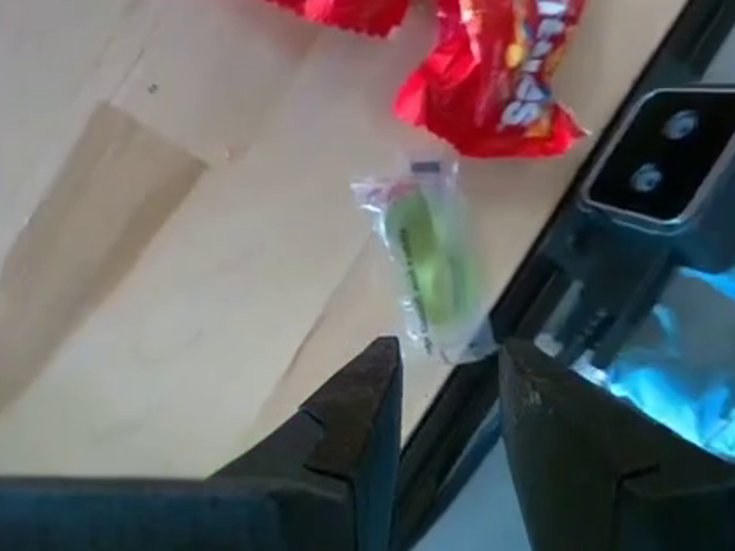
**Question:** What's the depth of the green sweet at (431, 271) in this frame?
**Answer:** 18.6 cm

**Question:** I want to know how far pixel (419, 110) is from the camera.
**Answer:** 15.3 cm

**Question:** Give me the depth of pixel (15, 301).
**Answer:** 16.0 cm

